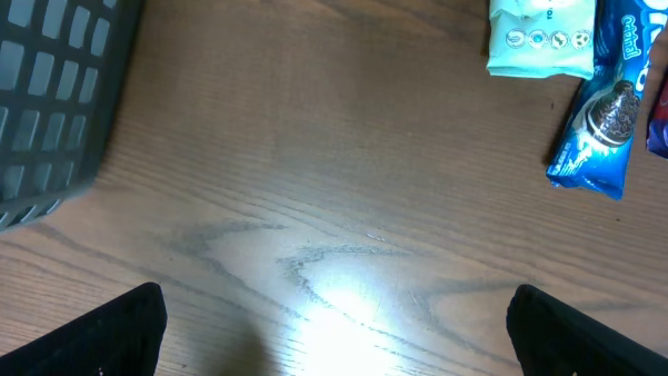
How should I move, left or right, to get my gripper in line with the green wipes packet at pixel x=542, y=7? right
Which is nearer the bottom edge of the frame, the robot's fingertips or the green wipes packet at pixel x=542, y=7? the robot's fingertips
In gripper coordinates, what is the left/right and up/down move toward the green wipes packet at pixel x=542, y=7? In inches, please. right by 6.0 in / up by 2.7 in
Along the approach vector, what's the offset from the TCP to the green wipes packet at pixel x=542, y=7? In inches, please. approx. 8.5 in
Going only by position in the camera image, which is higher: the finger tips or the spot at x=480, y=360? the finger tips
